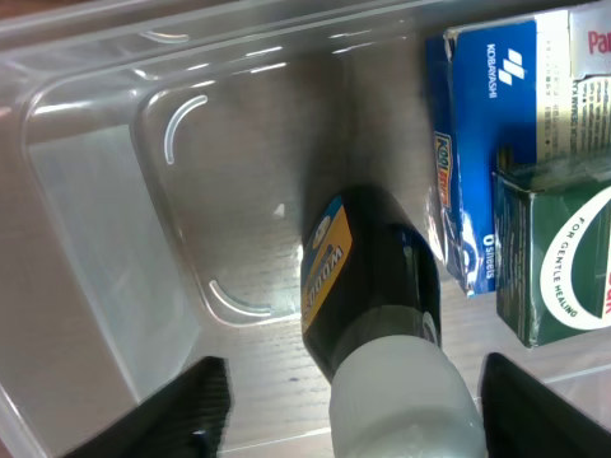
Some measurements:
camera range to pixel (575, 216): 12.1 centimeters
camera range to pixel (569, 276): 12.9 centimeters
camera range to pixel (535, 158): 14.3 centimeters
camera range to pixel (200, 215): 18.3 centimeters
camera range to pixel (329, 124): 16.9 centimeters
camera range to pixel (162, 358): 20.7 centimeters
